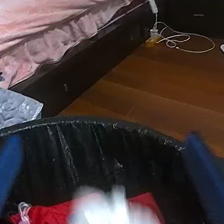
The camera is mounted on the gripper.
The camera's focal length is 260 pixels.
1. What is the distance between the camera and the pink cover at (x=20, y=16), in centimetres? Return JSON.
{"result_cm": 88.9}
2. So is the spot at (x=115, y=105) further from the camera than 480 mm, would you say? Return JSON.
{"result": true}
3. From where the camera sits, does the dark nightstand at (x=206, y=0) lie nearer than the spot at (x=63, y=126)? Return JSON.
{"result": false}
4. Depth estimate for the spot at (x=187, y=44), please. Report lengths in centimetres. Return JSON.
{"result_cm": 160.9}
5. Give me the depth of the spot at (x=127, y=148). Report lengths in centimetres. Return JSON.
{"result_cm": 34.9}
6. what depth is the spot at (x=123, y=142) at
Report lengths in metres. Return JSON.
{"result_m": 0.350}
